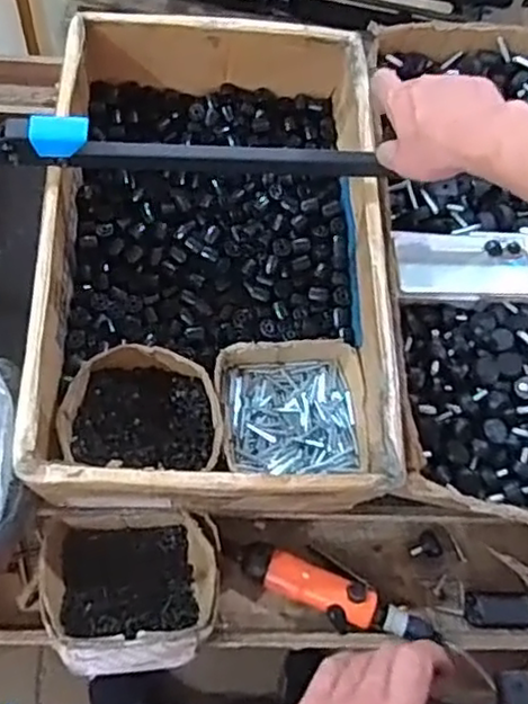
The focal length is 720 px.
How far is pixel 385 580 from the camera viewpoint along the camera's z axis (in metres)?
0.856

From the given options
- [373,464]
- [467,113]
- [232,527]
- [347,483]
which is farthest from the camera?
[232,527]

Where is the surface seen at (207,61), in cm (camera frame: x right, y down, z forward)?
(-7.7, -39.7, 93.0)

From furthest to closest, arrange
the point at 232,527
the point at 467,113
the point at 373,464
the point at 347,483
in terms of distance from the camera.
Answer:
the point at 232,527 → the point at 373,464 → the point at 347,483 → the point at 467,113

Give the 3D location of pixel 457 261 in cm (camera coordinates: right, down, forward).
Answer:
(22.5, -10.9, 85.1)

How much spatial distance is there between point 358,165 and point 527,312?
11.12 inches

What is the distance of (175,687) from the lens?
141.7cm

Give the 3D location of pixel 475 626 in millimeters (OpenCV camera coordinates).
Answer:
(224, 286, 849)

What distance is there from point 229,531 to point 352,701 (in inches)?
13.28

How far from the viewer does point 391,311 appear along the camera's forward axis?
0.729 metres

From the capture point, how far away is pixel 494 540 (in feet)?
2.969

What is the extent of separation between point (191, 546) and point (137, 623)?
8.9 centimetres

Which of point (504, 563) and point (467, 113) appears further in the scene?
point (504, 563)

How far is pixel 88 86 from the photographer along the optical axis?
0.837 m

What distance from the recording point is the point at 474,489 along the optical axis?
0.787 metres

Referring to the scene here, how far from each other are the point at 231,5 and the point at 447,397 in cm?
132.3

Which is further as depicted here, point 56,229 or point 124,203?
point 124,203

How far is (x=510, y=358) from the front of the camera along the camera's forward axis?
0.818 meters

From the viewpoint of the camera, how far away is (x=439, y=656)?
54.3 centimetres

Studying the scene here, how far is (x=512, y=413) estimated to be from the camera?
0.810 meters

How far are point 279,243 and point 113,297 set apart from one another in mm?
209

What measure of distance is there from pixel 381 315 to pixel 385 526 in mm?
282
